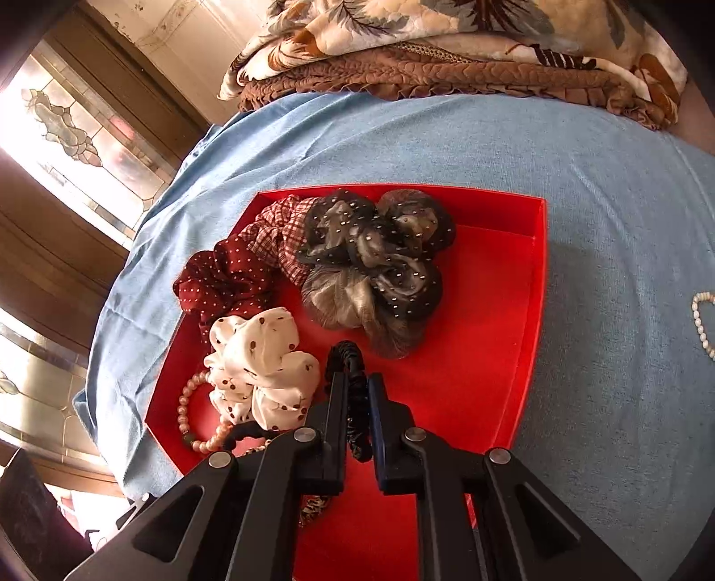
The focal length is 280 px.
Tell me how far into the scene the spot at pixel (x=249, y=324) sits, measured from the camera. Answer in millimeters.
129 millimeters

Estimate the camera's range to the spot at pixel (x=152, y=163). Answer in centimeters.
69.8 centimeters

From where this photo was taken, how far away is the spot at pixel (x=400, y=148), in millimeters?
233 millimeters

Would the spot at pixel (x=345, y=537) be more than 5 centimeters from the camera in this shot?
yes

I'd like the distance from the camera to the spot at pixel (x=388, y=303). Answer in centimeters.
13.4 centimeters

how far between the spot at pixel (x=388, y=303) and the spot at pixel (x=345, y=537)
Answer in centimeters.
13.5 centimeters

